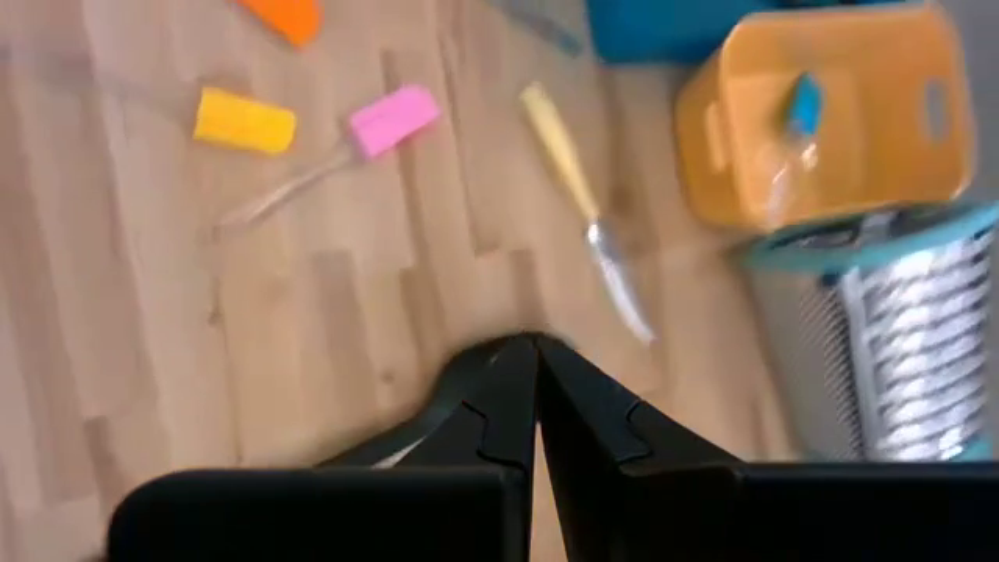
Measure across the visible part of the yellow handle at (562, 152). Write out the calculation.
Real size ≈ 10.9 cm
Edge pixels: (528, 86), (597, 217)
Size in the image = √((597 - 528)² + (217 - 86)²) = 148 px
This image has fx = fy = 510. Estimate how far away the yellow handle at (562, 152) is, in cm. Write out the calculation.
Distance from the camera = focal length × real size / size in the image = 510 × 10.9 / 148 = 37.6 cm
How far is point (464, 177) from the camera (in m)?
0.369
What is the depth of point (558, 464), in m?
0.091
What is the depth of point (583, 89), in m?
0.390
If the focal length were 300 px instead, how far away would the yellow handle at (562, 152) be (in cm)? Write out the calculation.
Distance from the camera = focal length × real size / size in the image = 300 × 10.9 / 148 = 22.1 cm
